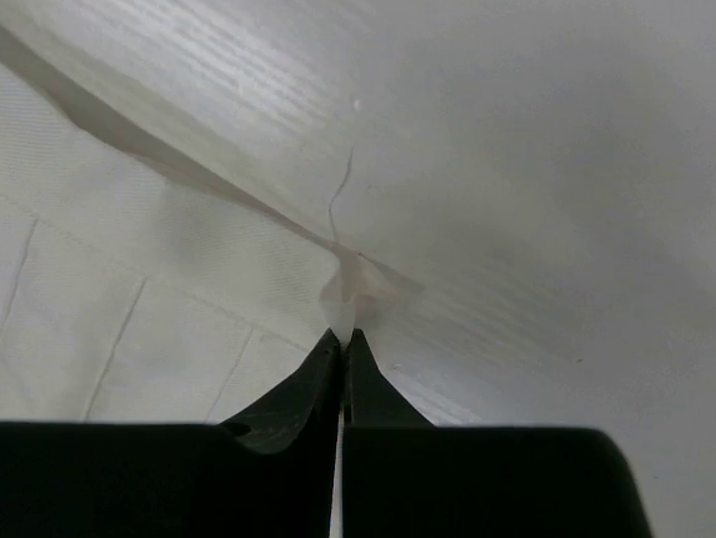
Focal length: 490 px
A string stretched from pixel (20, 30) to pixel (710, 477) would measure 27.3 cm.
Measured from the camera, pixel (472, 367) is 16.9 cm away.
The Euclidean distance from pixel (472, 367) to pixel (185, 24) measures 13.9 cm.
